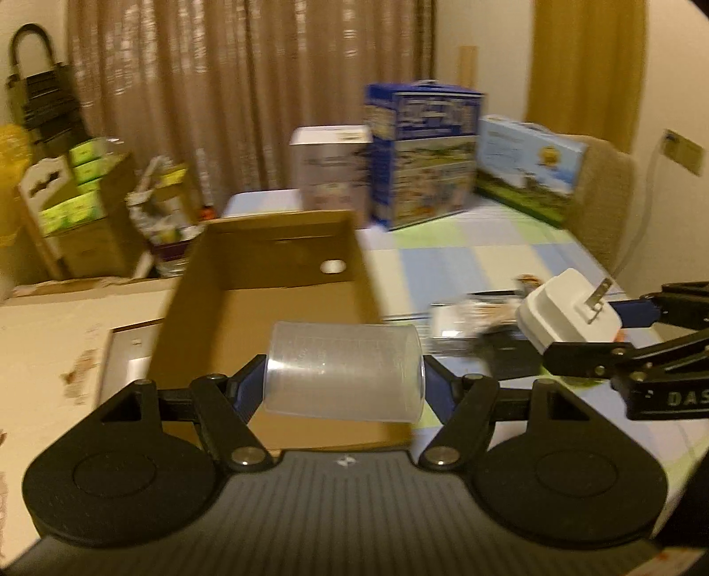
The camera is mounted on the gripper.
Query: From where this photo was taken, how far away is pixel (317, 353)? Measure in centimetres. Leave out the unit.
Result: 13.4
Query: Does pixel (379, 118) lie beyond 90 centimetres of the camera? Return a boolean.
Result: False
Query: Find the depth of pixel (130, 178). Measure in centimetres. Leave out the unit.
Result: 107.3
